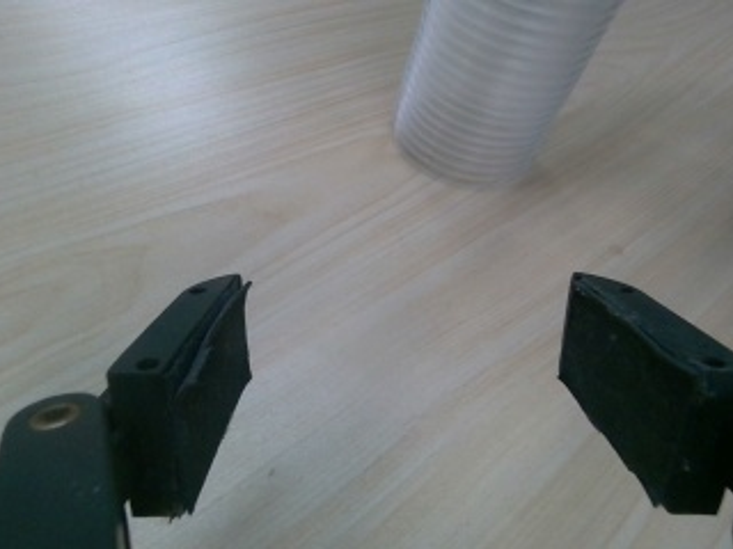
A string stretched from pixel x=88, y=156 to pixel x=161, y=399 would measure 170 mm.
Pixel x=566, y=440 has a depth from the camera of 167 mm.
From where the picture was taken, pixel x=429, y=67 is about 198 mm away.
